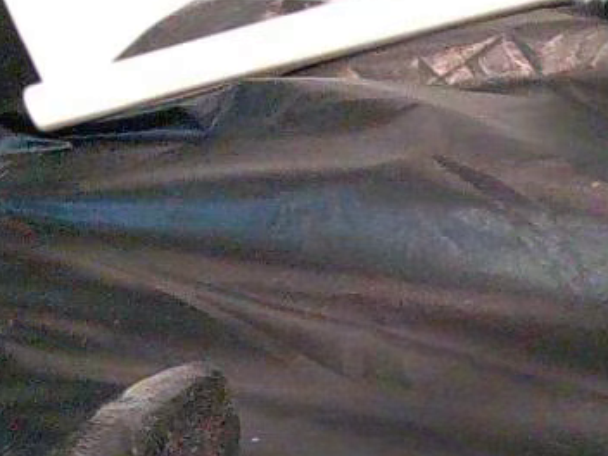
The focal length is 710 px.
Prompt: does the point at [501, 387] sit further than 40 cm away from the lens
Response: nope

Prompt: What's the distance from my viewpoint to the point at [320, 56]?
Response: Maybe 43.0 cm.

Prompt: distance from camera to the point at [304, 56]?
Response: It's 42.9 cm away.

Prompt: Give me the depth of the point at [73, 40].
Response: Close to 53.3 cm.

